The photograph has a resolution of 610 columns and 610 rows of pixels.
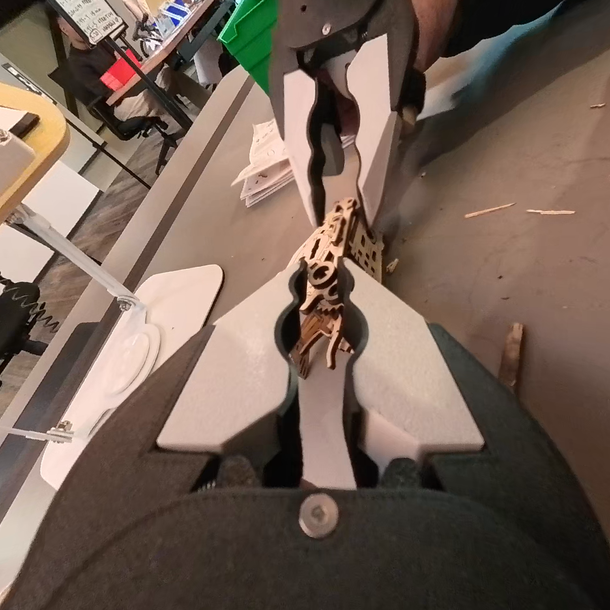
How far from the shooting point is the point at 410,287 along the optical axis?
0.625ft

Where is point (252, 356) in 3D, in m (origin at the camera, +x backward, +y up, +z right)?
(-0.085, -0.013, -0.014)

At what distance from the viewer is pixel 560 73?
203mm

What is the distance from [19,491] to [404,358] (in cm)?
43.2

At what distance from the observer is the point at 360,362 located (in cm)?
8.1

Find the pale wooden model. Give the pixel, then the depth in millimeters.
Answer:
(332, 240), 172 millimeters

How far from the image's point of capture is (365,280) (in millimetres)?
114

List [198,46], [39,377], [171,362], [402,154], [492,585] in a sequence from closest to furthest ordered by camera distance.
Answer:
[492,585], [171,362], [402,154], [39,377], [198,46]

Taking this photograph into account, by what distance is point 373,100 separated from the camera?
174 millimetres

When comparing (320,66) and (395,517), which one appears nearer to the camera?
(395,517)

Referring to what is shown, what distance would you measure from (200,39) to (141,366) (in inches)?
101.71

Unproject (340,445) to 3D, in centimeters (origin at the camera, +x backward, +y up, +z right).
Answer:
(-17.0, -7.4, 1.9)

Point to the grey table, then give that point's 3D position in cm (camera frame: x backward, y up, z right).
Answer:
(558, 285), at (-14.5, 1.0, 12.1)

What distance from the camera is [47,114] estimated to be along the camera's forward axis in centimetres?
26.6

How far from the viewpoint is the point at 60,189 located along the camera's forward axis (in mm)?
3992

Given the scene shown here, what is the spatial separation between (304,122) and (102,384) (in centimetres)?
31.1

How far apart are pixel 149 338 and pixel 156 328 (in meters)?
0.011

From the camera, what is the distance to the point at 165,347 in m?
0.309

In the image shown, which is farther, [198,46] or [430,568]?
[198,46]
